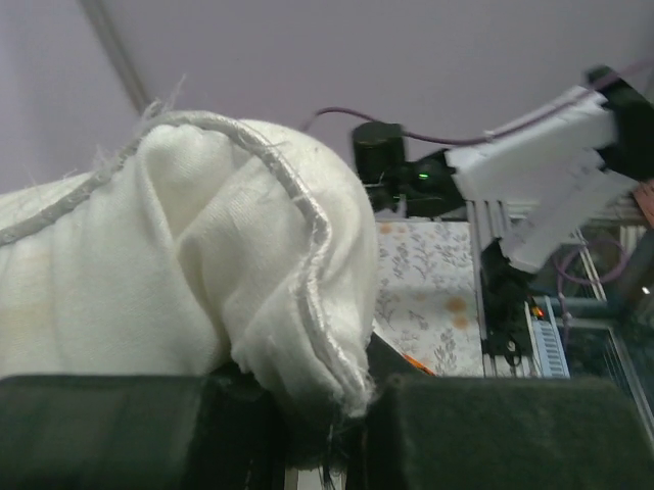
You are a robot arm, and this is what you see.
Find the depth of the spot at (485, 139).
~50.1cm
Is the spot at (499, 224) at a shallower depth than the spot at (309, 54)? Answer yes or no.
no
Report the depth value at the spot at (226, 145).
~11.2cm
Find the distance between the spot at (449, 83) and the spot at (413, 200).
~37.0cm
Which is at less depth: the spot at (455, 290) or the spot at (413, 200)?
the spot at (413, 200)
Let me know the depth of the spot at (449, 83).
~75.6cm
